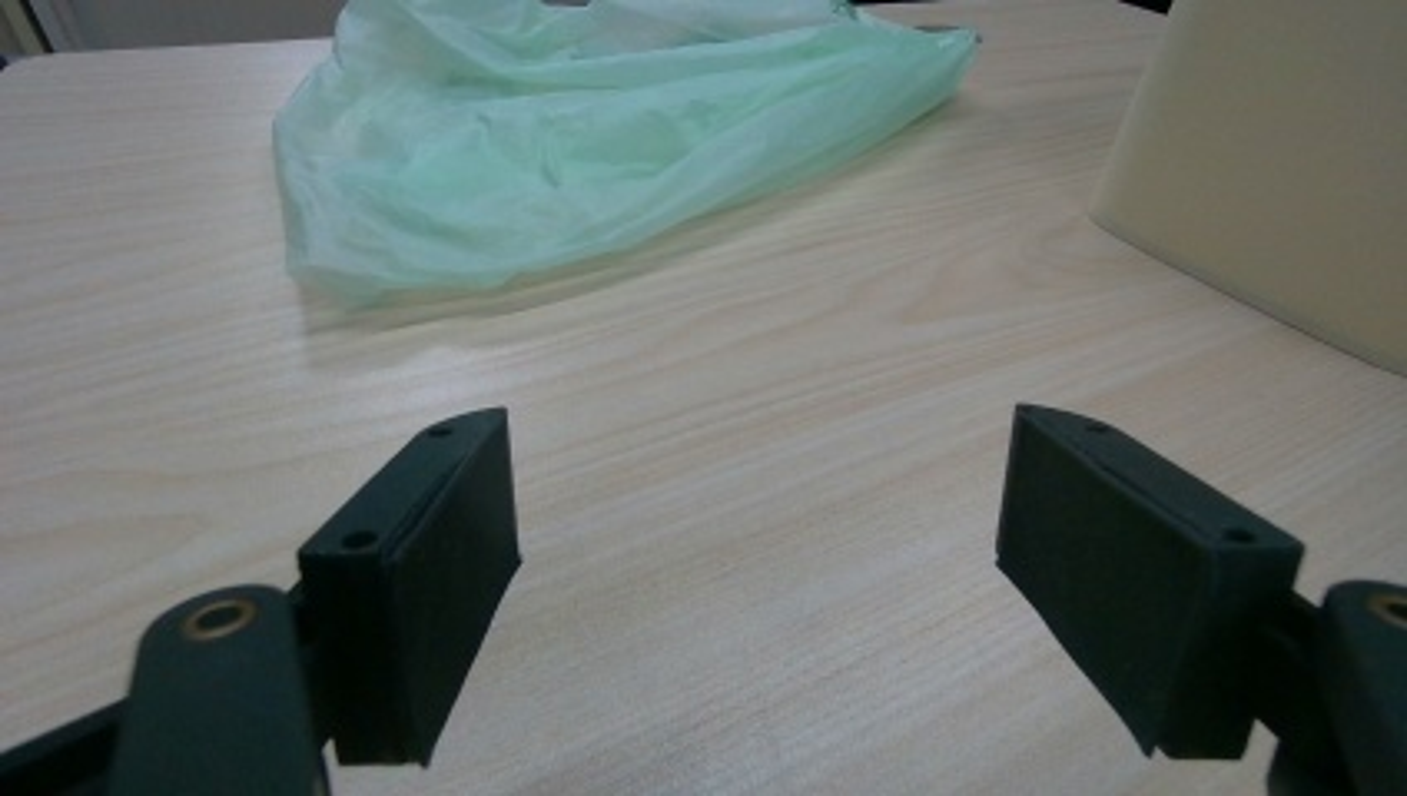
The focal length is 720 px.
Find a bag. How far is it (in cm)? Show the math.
Position in the image: (579, 134)
Opposite edges: (277, 150), (864, 150)
Span in pixels = 864 − 277 = 587 px
True span ≈ 24.5 cm
Depth = focal length × true span ÷ span in pixels = 720 × 24.5 ÷ 587 = 30.1 cm
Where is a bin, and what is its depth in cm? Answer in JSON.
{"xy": [1279, 184], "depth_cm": 24.4}
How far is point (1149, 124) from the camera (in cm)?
27.1
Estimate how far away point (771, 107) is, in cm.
29.6
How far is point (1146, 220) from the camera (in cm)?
28.5
